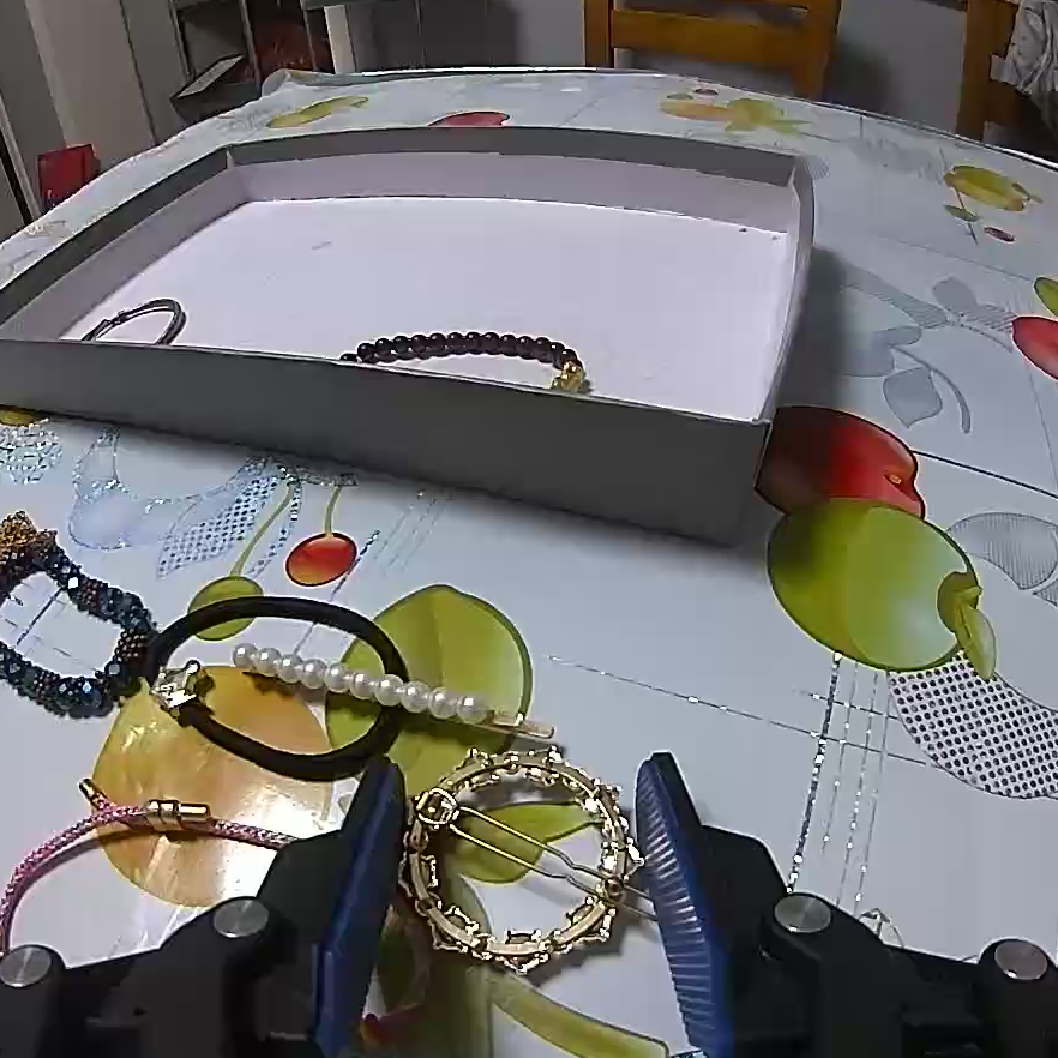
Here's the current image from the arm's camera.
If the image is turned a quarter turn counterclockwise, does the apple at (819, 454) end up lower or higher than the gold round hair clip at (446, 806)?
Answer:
higher
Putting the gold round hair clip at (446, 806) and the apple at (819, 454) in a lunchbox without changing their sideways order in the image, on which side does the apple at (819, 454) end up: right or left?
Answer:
right
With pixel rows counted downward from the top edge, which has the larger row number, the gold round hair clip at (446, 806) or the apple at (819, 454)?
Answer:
the gold round hair clip
